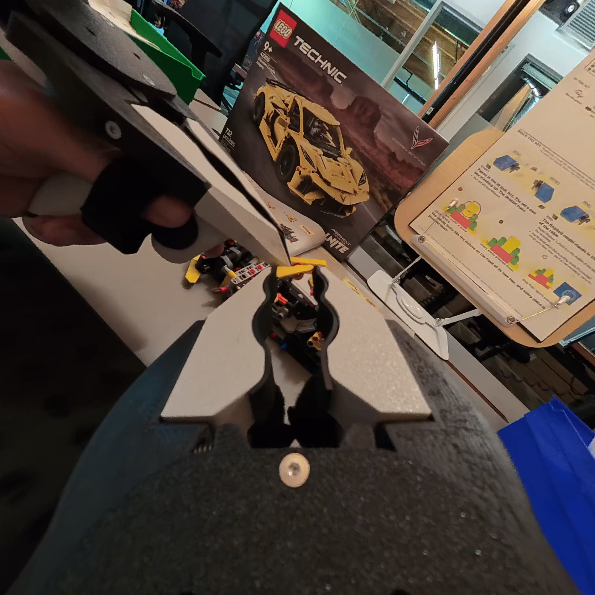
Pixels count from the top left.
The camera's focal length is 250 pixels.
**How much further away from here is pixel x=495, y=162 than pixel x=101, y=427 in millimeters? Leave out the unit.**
368

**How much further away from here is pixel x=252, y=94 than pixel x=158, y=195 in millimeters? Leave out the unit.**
379

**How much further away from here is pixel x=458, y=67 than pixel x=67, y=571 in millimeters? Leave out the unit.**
1931

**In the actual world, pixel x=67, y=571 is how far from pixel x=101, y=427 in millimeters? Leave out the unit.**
28

